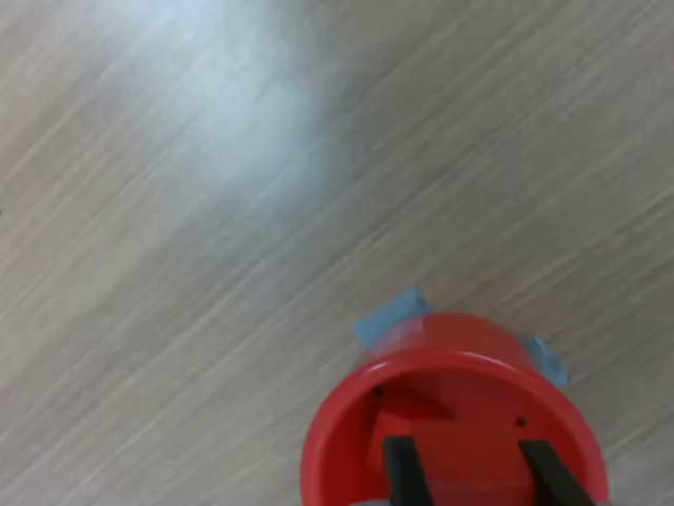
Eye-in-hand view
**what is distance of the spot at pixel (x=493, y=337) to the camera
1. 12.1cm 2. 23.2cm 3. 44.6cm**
2

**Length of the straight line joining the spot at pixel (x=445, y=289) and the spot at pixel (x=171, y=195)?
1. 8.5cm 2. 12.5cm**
2

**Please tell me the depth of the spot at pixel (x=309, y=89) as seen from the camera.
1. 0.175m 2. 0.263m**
2

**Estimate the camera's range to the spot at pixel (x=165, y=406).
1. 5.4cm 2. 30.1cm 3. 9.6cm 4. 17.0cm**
2

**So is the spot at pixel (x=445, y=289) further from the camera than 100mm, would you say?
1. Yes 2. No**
1

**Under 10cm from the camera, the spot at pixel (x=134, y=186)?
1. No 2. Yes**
1

